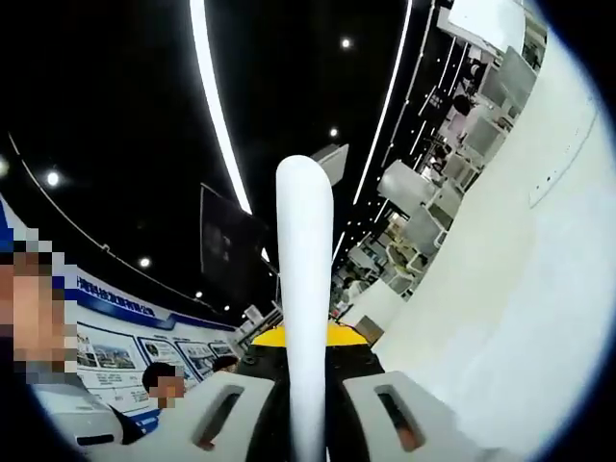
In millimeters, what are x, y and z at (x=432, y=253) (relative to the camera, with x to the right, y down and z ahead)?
(1436, 231, 2025)

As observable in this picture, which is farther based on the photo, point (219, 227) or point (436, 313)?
point (219, 227)

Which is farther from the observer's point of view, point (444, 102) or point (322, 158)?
point (322, 158)

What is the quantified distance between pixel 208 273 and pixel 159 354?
1533 millimetres

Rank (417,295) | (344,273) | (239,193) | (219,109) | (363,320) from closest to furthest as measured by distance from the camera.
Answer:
1. (417,295)
2. (219,109)
3. (363,320)
4. (239,193)
5. (344,273)

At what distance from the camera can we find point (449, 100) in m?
1.77

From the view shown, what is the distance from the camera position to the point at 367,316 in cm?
178.0

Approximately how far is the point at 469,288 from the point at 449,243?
1.218 feet

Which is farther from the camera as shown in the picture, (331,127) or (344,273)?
(344,273)

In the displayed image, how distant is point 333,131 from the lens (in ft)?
10.05

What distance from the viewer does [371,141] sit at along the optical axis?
4.21 meters

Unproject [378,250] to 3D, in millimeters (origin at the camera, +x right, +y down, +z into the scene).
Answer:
(1951, 475, 5393)

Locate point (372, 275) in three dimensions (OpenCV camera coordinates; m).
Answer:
(1.774, 1.161, 5.310)

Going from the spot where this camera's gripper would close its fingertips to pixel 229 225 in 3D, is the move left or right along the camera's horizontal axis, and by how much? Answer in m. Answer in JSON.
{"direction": "left", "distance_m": 0.327}

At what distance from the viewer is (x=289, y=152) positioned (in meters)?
2.86

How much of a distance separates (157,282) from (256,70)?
10.333 ft

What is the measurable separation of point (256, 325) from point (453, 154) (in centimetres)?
527.3

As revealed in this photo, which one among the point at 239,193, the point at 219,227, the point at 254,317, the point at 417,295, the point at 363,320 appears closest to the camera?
the point at 417,295

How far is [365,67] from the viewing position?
238.4 centimetres

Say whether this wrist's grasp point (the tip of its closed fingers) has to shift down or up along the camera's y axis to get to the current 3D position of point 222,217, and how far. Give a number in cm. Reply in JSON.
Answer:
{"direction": "up", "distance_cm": 12.2}

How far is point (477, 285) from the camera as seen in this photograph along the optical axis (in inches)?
9.53

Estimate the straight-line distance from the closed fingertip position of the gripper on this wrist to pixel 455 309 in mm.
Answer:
286

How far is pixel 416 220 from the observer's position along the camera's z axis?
2.12m

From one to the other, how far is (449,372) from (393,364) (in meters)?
0.17

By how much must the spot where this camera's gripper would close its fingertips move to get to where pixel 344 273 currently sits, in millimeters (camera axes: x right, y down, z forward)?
(976, 1062, 5376)

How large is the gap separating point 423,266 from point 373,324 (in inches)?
38.55

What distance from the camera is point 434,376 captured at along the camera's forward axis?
171mm
